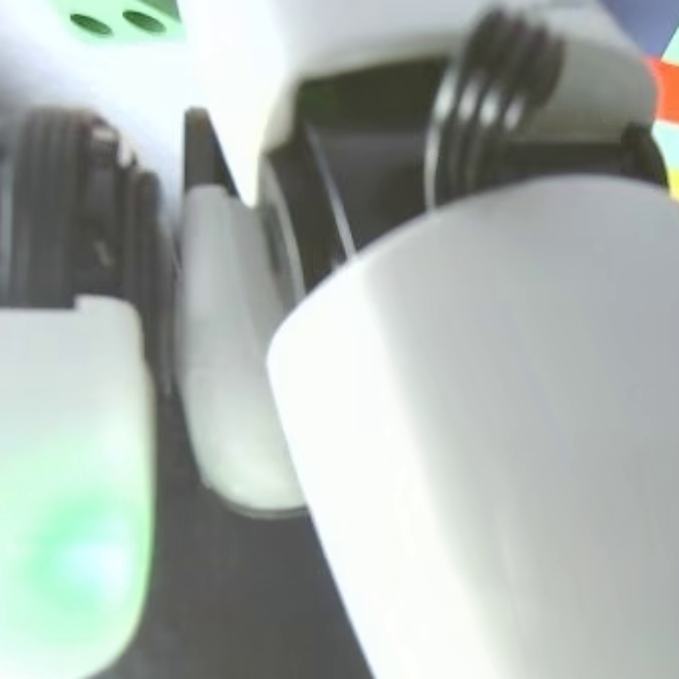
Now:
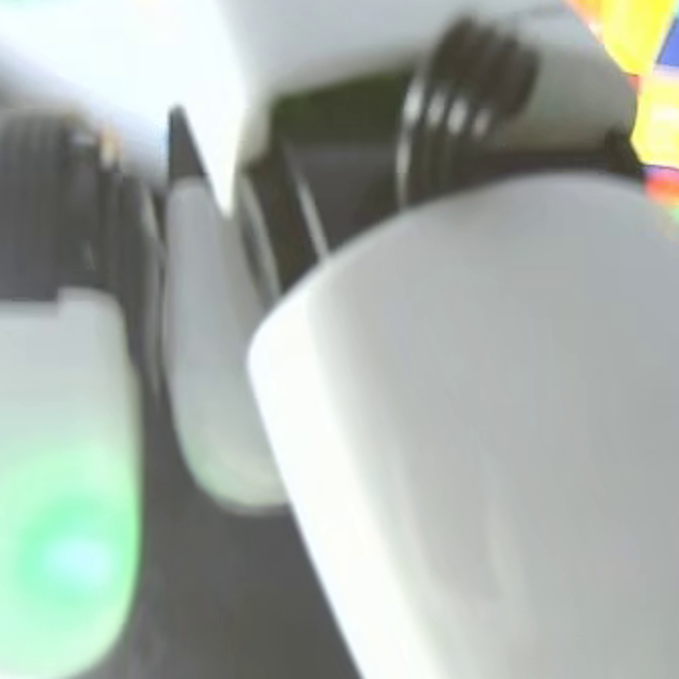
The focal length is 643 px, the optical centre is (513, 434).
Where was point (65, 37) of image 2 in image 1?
[132, 75]
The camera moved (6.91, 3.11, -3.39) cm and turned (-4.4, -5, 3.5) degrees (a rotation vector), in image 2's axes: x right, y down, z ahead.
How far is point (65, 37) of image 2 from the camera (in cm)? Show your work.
Match in image 1: (132, 75)
Lens distortion: too large to triangulate
Depth by eye ~ 28.6 cm
